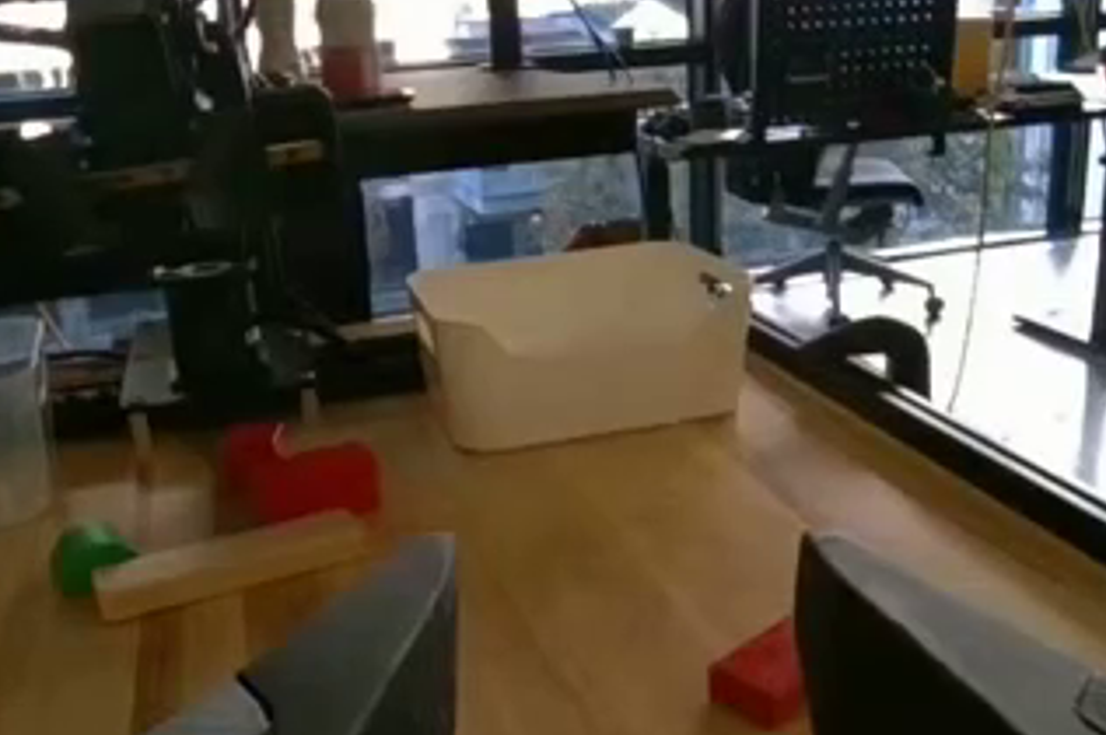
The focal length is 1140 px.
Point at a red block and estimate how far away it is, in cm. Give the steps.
Pixel: (757, 680)
Edge pixels: (743, 646), (783, 724)
Size in pixels = sqrt((783 - 743)**2 + (724 - 646)**2) = 88 px
True size ~ 3.1 cm
Distance from the camera = focal length * true size / size in pixels = 1140 * 3.1 / 88 = 40.2 cm
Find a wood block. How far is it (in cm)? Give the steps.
Pixel: (211, 568)
Edge pixels: (96, 596), (364, 529)
Size in pixels = sqrt((364 - 96)**2 + (596 - 529)**2) = 276 px
True size ~ 12.4 cm
Distance from the camera = focal length * true size / size in pixels = 1140 * 12.4 / 276 = 51.2 cm
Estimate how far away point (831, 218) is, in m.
3.705
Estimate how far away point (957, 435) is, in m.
0.608
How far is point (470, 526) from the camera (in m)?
0.575
